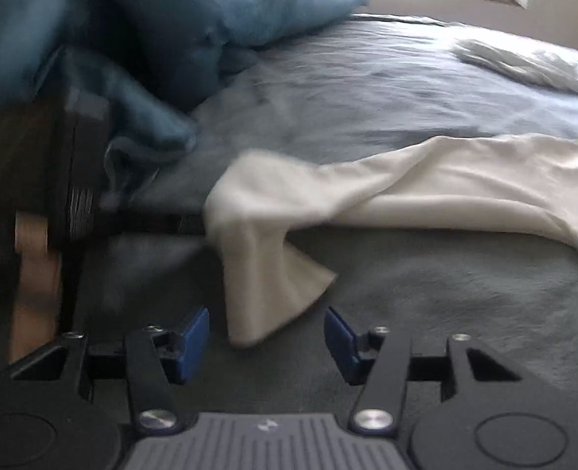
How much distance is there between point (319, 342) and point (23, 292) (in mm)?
174

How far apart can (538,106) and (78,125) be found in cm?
64.6

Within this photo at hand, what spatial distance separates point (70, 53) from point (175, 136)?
0.159m

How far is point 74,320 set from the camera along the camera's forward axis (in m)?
0.204

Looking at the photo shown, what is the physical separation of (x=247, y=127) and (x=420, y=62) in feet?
1.486

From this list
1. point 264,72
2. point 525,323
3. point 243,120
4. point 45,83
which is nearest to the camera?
point 525,323

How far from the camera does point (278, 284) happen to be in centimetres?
20.8

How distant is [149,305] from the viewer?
0.723ft

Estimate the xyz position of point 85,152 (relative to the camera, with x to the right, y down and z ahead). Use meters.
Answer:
(-0.100, -0.041, 0.158)

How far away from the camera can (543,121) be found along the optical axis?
1.455 feet

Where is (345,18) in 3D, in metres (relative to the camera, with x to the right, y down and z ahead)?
(0.194, -0.705, 1.044)

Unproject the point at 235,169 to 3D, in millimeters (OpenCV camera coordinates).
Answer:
(-36, -45, 246)

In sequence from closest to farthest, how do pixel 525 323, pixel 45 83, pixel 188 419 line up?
1. pixel 188 419
2. pixel 525 323
3. pixel 45 83

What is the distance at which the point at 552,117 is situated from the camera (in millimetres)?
455

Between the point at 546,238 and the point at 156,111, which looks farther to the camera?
the point at 156,111

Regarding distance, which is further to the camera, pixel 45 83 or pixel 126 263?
pixel 45 83

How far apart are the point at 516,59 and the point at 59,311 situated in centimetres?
85.7

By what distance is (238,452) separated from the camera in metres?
0.056

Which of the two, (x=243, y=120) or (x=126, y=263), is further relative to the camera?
(x=243, y=120)

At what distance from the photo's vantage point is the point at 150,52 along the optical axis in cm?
40.5

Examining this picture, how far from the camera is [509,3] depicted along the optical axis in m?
1.553

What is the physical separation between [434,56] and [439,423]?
83.0 cm

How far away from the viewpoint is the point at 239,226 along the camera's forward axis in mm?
197
